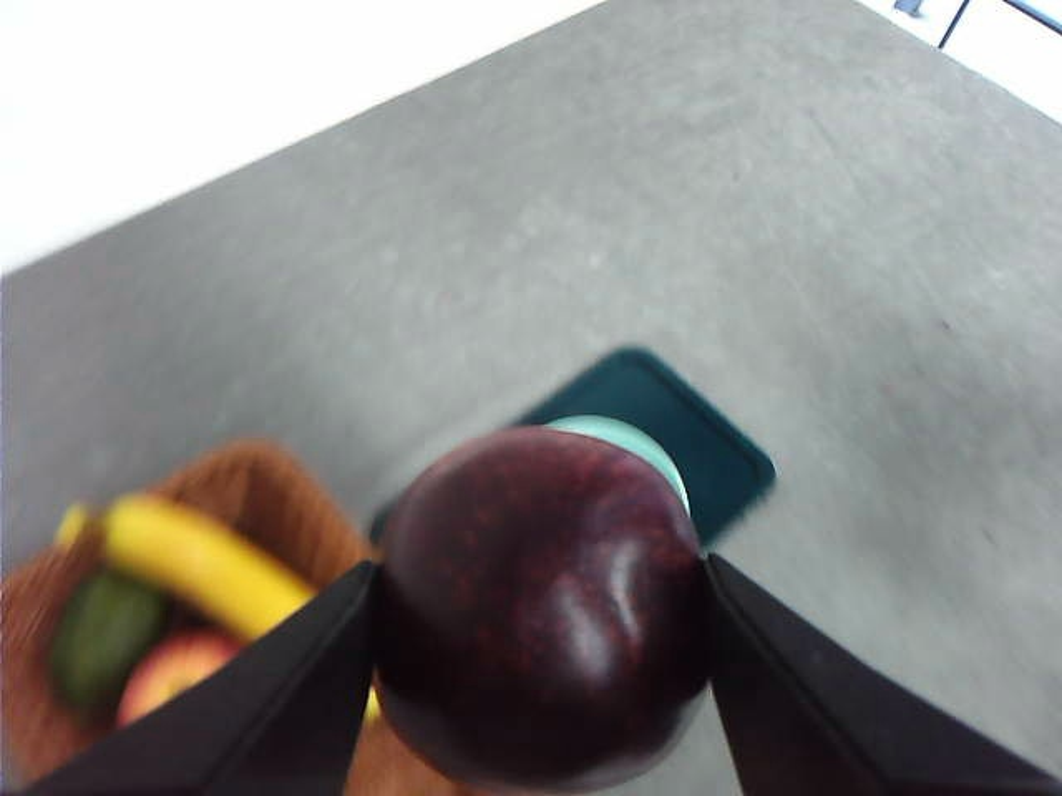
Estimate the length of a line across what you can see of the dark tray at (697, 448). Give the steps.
Actual size ≈ 16.4 cm
Opposite edges: (573, 380), (755, 501)
Size in the image = sqrt((755 - 573)^2 + (501 - 380)^2) = 219 px
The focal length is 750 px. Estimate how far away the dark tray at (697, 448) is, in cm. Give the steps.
Distance from the camera = focal length * actual size / size in the image = 750 * 16.4 / 219 = 56.2 cm
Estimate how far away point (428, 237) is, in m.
0.663
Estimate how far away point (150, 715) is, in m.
0.079
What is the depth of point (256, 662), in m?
0.089
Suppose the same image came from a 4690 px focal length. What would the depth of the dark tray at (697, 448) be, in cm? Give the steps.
Distance from the camera = focal length * actual size / size in the image = 4690 * 16.4 / 219 = 351.2 cm
